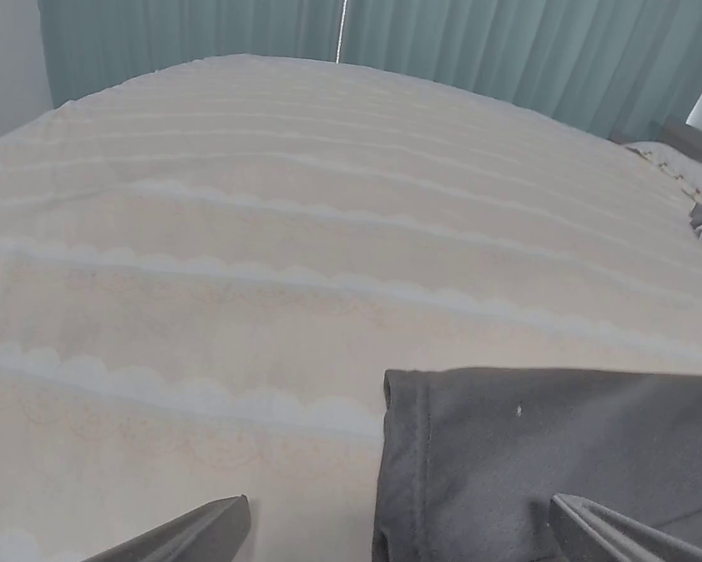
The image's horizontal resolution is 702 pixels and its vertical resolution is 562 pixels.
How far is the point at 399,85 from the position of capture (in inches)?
30.07

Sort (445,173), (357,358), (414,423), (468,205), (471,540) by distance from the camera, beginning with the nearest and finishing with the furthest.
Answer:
(471,540), (414,423), (357,358), (468,205), (445,173)

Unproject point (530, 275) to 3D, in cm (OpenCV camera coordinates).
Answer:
(12.4, -0.7, 20.9)

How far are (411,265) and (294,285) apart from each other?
72 mm

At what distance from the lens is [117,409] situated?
0.112 m

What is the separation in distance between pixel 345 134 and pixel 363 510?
14.79 inches

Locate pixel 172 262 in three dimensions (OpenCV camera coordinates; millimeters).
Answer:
(-102, -13, 180)

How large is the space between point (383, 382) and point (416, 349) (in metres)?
0.025

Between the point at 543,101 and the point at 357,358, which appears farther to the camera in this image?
the point at 543,101

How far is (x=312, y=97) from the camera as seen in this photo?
1.725 feet

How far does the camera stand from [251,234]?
20.5cm

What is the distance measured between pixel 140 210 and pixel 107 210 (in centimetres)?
2.8

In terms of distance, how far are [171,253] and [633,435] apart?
26.6 cm

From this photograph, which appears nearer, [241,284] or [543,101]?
[241,284]

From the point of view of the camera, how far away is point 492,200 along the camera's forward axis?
0.295 metres

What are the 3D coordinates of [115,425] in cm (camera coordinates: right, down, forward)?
(-9.4, 5.1, 10.7)

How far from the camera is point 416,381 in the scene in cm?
12.9

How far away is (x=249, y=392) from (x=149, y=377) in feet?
0.148

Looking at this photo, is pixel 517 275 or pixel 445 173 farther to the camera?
pixel 445 173

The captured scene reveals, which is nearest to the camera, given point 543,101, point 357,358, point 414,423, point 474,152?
point 414,423

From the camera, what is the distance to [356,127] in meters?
0.408

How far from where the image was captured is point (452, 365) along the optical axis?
0.471 feet

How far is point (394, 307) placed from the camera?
0.168m
